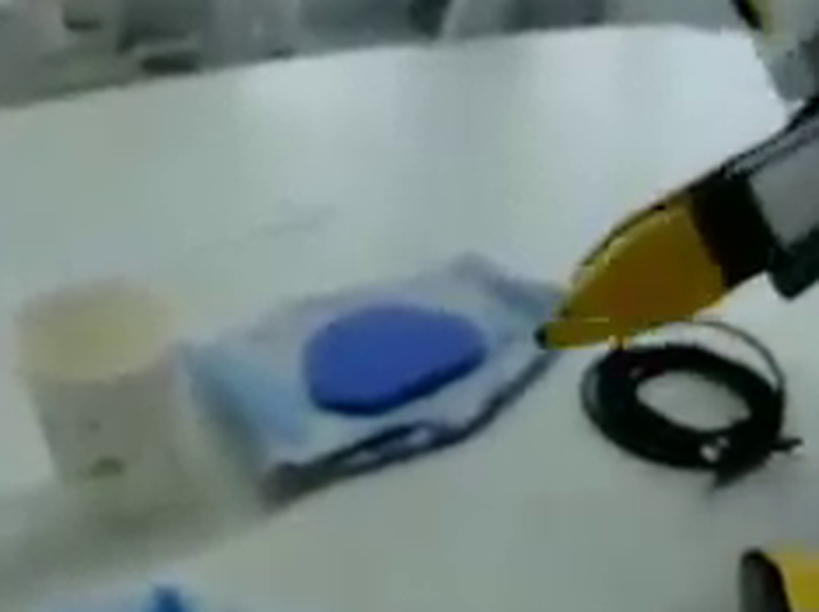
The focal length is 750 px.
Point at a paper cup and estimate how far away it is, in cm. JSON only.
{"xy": [99, 354], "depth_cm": 28.3}
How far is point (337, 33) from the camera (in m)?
2.542
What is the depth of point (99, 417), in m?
0.266
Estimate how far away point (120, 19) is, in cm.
297.7
